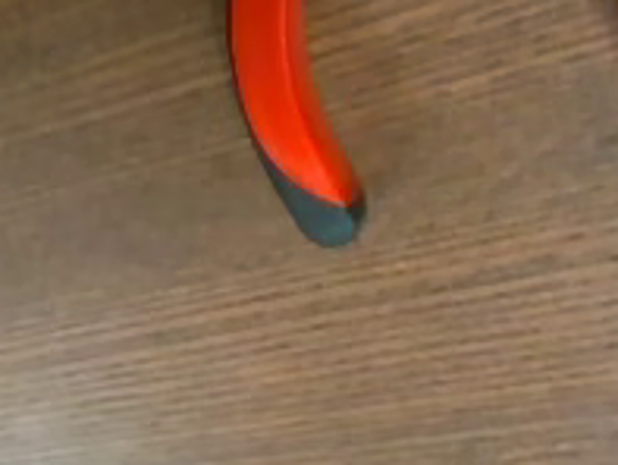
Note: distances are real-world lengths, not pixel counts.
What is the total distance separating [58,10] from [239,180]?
4.5 centimetres

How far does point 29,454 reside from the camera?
0.706 feet

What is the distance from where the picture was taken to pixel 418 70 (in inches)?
6.68

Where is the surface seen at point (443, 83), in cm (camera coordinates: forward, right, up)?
(17.0, 2.1, 2.4)

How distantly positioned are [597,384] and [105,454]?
9.7 centimetres

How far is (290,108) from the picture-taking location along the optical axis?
0.162 meters

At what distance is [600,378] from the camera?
0.182 m

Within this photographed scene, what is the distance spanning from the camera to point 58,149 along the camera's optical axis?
18.8 centimetres

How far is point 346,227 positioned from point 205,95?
1.37 inches

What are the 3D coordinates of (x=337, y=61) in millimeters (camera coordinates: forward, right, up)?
(172, 4, 28)

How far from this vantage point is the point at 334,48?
0.562 ft

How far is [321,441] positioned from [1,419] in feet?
0.231

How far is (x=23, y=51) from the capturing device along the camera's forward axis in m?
0.183

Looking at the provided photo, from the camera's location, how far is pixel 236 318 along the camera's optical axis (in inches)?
7.58

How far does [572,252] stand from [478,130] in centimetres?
2.5

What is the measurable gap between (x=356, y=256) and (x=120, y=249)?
0.045 m

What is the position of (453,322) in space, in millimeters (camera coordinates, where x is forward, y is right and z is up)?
(184, 24, -16)

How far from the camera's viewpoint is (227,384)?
198 mm
